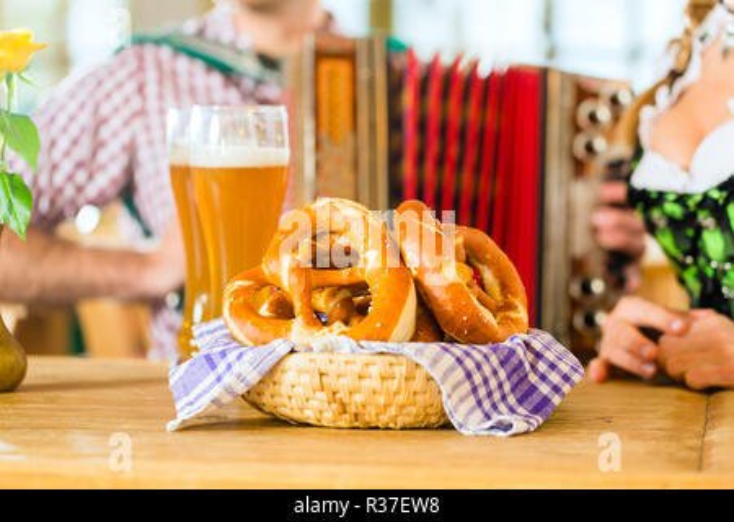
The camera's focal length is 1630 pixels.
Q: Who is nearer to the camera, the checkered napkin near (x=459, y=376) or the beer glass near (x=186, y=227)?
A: The checkered napkin
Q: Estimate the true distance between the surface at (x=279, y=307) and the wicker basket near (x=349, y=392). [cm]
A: 14cm
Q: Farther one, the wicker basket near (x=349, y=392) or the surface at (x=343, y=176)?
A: The surface at (x=343, y=176)
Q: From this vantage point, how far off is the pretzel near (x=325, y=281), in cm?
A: 145cm
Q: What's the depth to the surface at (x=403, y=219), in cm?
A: 144cm
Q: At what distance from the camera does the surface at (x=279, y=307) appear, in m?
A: 1.49m
